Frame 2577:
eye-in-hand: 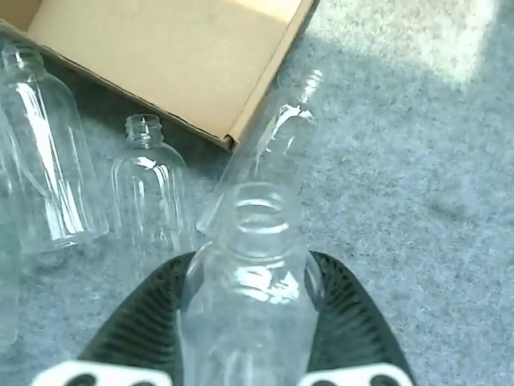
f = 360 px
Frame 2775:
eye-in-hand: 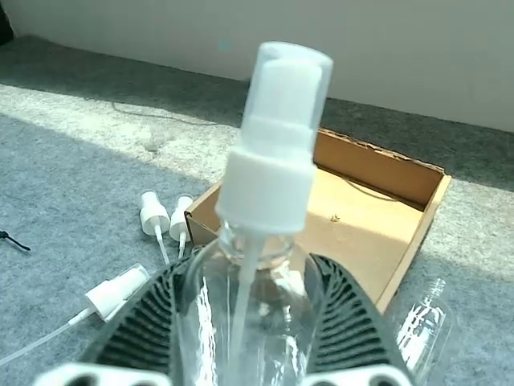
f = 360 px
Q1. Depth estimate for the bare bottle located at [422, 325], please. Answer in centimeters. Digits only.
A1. 24.6

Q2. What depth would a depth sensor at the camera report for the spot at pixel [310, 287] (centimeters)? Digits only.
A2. 10.2

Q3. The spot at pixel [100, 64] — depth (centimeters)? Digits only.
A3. 55.5

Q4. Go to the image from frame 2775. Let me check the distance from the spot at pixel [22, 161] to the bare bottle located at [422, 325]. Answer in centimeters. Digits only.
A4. 41.2

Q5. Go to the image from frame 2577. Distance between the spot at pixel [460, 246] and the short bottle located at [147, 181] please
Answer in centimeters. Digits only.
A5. 20.2

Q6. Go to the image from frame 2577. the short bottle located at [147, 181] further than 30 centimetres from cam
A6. no

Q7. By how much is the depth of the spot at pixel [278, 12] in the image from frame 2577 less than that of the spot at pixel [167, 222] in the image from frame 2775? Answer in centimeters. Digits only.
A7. 7.4

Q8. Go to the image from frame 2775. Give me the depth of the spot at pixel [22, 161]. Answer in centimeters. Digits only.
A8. 38.8

